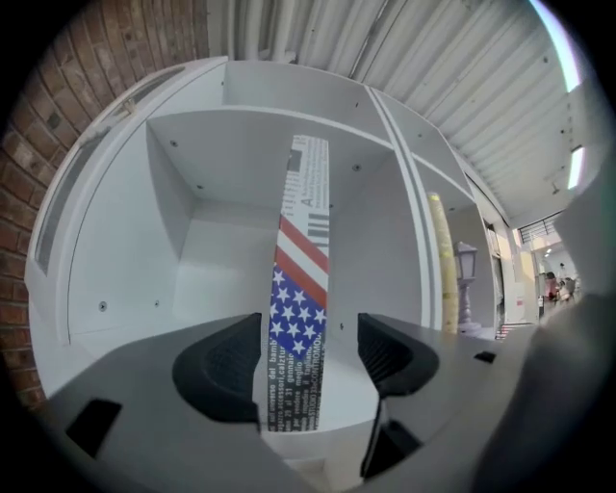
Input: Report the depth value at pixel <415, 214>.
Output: Roughly 5.8 inches
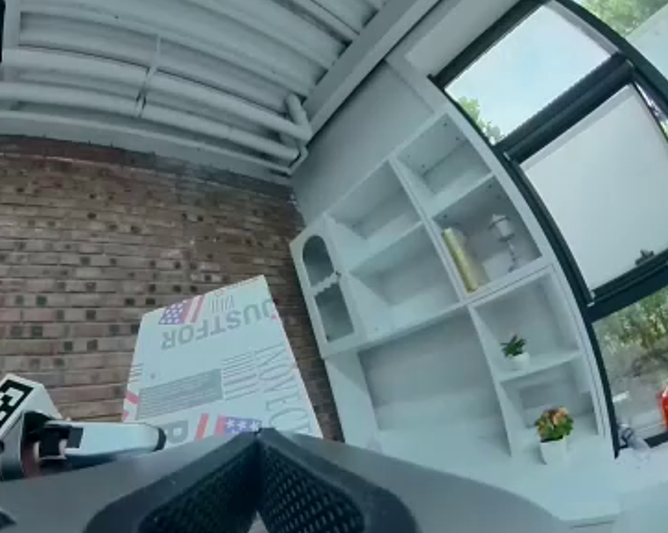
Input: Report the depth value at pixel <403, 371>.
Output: Roughly 52.5 inches
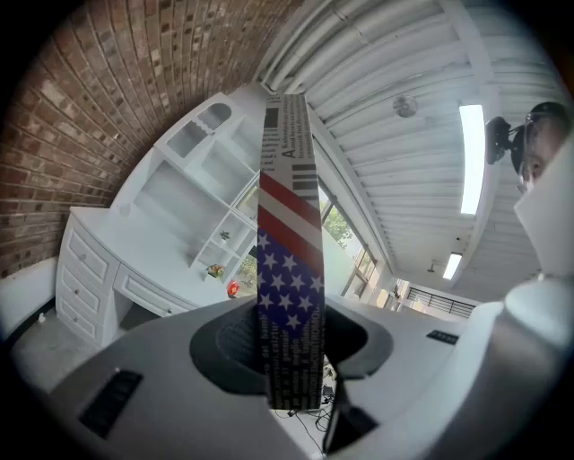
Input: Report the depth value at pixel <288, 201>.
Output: Roughly 3.8 inches
